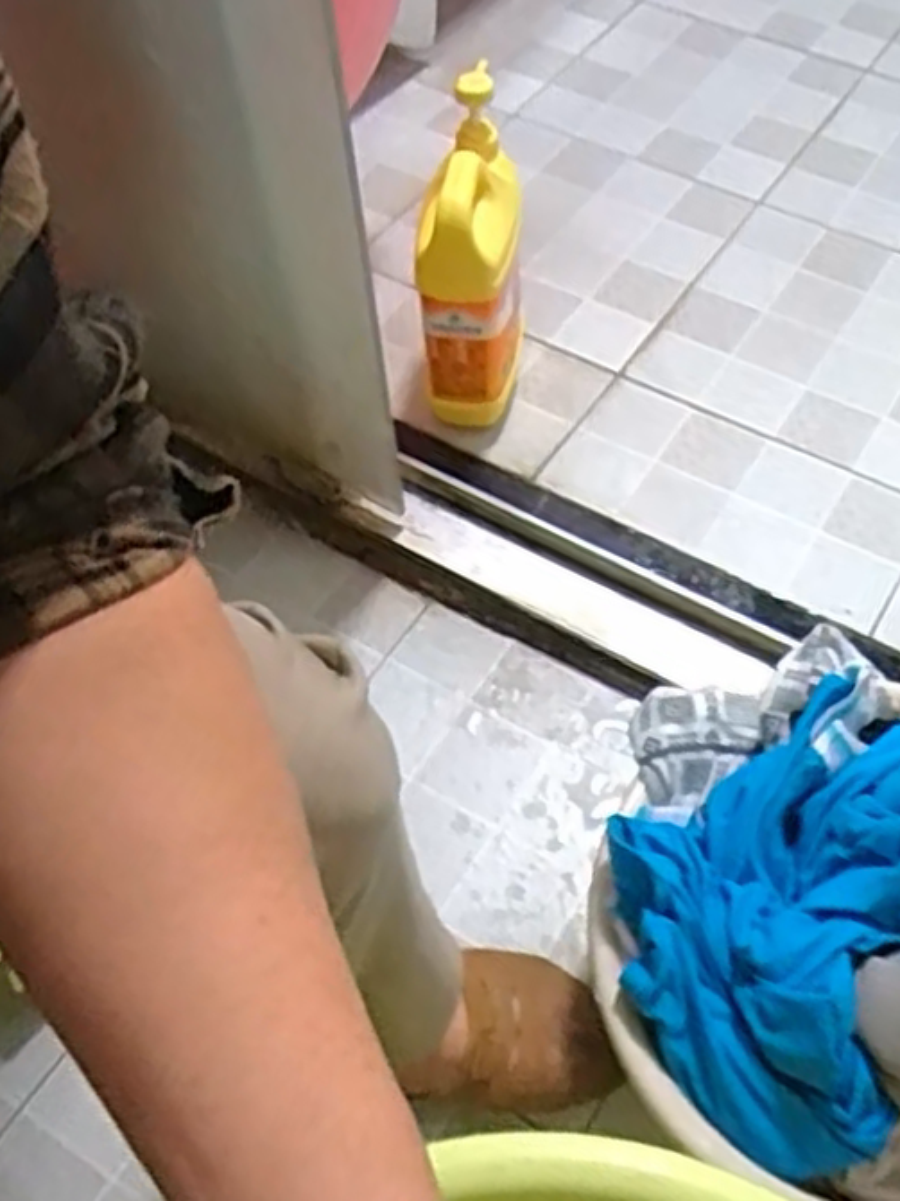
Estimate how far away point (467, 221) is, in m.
0.879
